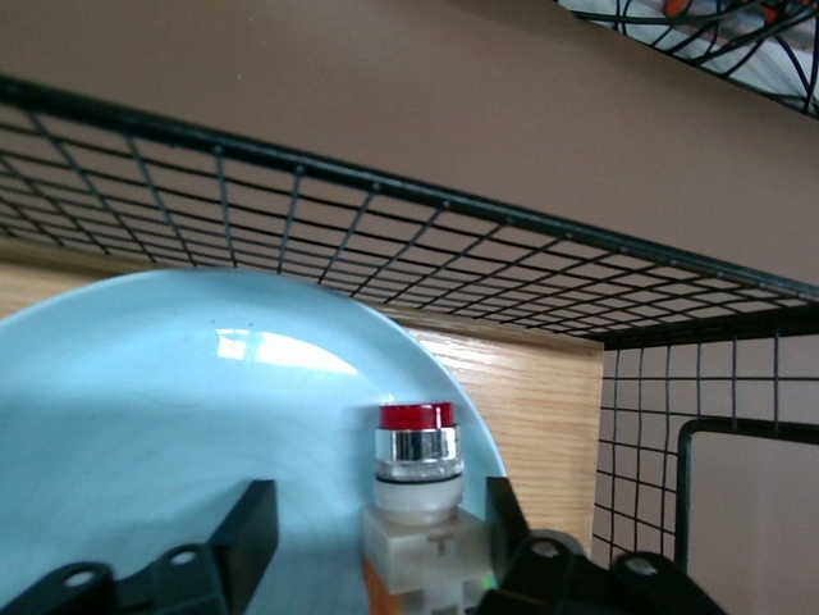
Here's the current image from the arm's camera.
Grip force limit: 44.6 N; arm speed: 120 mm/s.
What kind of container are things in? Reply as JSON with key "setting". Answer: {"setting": "black wire mesh basket"}
From the wrist cam's point of view, where is the red button at x=417, y=492 relative to the gripper's aim, horizontally and vertically? Answer in a sentence. Answer: The sideways and vertical offset from the gripper's axis to the red button at x=417, y=492 is 12 millimeters to the right and 13 millimeters up.
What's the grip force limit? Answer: The grip force limit is 44.6 N.
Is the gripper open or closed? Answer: It's open.
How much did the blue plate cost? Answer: I can't tell the plate's price from the photo.
